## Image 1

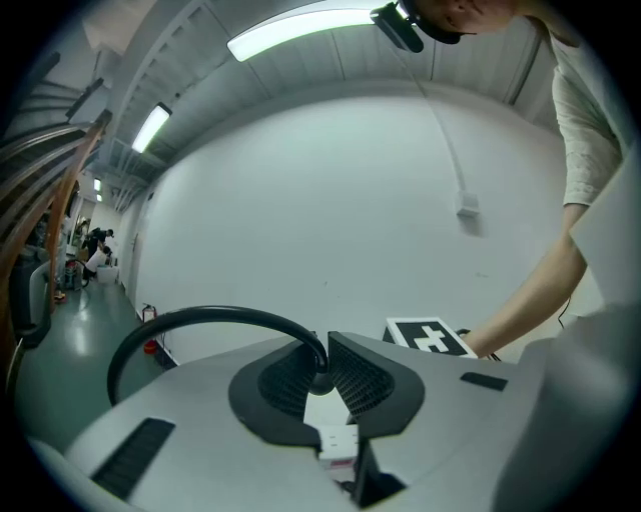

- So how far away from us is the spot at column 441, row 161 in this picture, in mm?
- 497 millimeters
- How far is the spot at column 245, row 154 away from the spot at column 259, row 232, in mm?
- 667 millimeters
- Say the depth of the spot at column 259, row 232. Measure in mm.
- 699 millimeters
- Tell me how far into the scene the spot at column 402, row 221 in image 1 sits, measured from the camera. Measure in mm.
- 518 millimeters
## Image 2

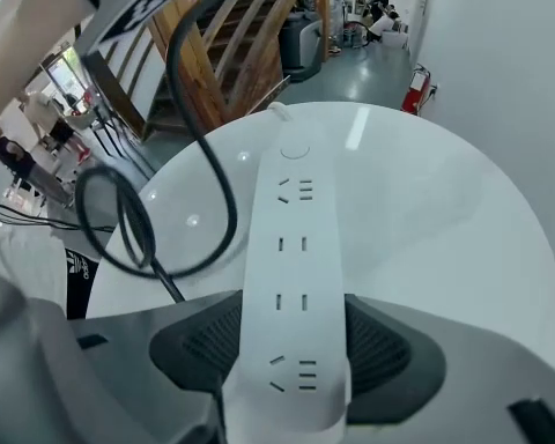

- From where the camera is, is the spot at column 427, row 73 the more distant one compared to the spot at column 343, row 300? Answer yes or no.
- yes
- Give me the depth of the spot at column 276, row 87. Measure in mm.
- 1361 millimeters
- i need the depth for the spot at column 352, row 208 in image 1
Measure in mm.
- 582 millimeters
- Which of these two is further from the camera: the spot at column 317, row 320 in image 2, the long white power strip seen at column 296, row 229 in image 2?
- the long white power strip seen at column 296, row 229 in image 2
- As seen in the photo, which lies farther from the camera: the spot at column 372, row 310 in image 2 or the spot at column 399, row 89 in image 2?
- the spot at column 399, row 89 in image 2
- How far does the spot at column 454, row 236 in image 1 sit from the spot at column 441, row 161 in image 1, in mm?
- 355 millimeters
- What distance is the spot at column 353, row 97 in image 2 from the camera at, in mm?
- 1428 millimeters
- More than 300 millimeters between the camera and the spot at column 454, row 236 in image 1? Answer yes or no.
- yes
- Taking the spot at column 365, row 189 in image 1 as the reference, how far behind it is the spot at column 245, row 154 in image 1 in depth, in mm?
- 292 millimeters
